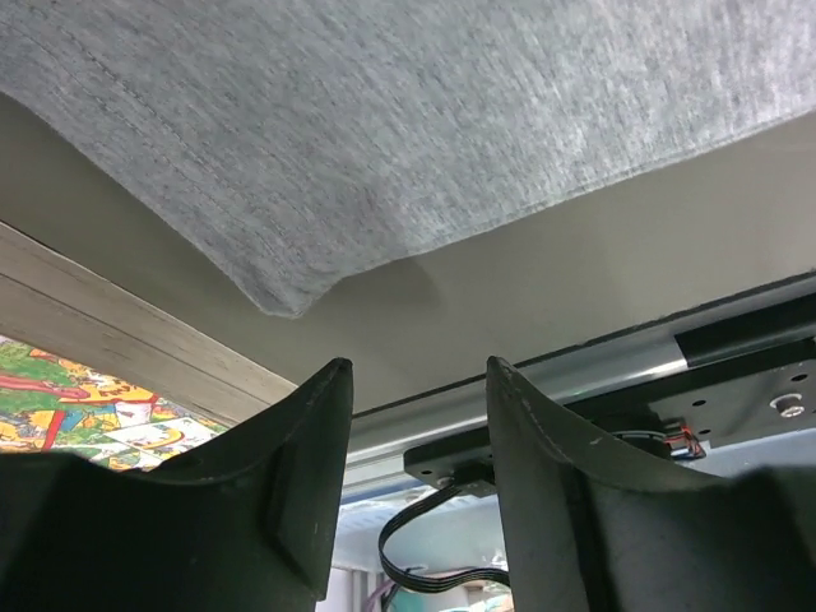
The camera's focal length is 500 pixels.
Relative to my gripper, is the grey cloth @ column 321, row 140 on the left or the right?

Left.

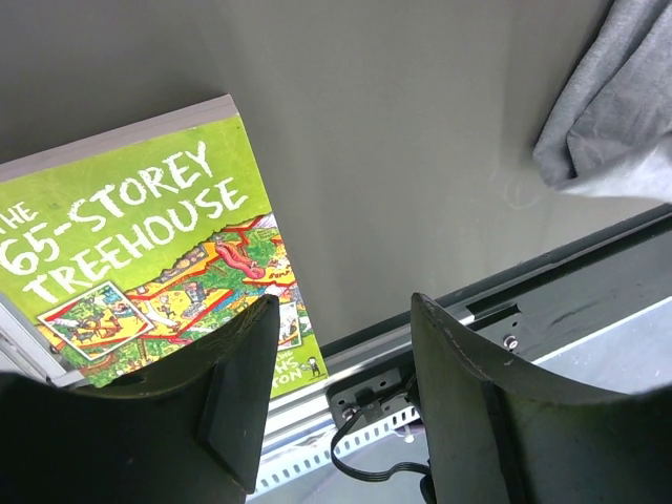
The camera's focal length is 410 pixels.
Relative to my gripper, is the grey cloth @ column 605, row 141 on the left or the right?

Right.

